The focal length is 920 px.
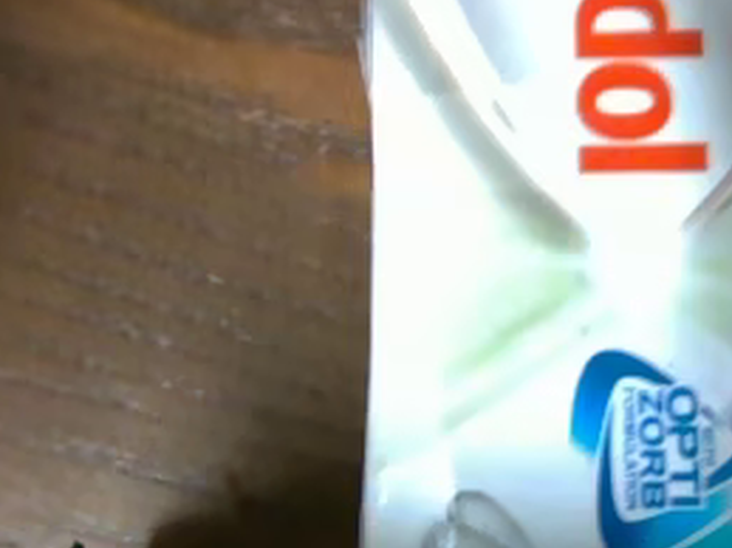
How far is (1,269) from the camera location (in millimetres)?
115

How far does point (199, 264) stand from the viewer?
113mm

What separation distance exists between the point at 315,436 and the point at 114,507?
0.076ft

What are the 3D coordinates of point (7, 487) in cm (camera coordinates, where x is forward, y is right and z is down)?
(11.1, -3.9, 2.4)

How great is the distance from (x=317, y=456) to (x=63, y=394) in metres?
0.029

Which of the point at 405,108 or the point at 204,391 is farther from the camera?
the point at 204,391

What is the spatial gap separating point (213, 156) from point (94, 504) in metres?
0.042

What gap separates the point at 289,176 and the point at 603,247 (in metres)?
0.046

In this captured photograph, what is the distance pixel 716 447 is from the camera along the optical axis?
7.4 cm

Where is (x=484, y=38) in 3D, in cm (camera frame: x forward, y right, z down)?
(8.4, 1.1, -2.2)

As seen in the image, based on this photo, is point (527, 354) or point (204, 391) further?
point (204, 391)

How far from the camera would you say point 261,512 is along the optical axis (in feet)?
0.349

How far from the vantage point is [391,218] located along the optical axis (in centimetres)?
8.4

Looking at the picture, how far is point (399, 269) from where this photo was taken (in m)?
0.083

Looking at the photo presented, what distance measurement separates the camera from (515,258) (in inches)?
3.15

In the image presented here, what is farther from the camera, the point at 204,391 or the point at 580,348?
the point at 204,391

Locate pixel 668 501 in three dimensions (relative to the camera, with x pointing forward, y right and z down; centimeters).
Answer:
(7.4, 2.5, 1.9)

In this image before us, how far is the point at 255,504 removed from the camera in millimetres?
107

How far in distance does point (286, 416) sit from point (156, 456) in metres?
0.015

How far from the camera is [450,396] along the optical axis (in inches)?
3.12

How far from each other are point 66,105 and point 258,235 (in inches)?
1.09
